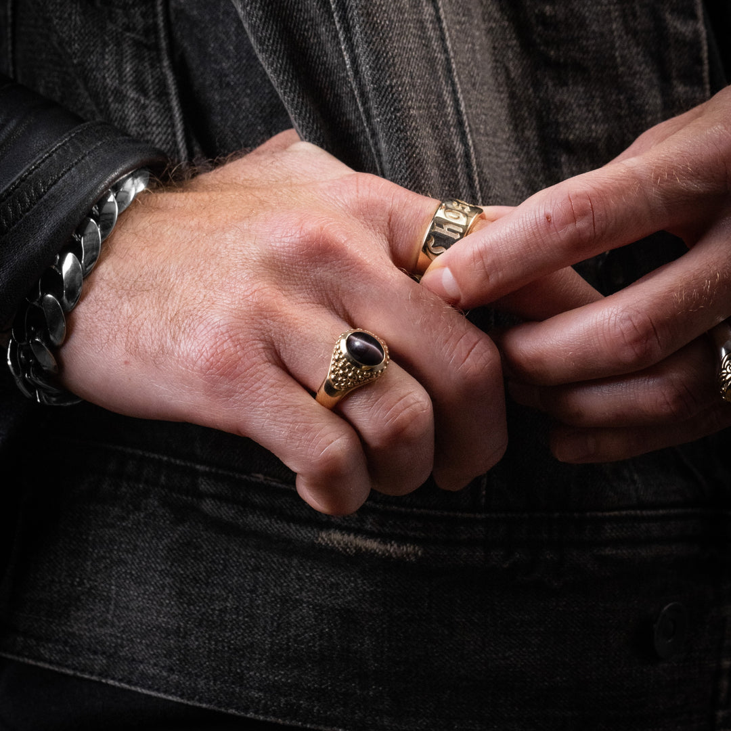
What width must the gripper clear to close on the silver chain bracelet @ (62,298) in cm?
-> 1.2 centimeters.
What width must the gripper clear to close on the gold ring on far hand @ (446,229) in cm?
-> 0.9 centimeters.
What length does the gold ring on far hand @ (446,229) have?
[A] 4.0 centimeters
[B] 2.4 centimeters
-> B
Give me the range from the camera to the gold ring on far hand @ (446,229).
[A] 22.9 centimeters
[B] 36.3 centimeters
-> A
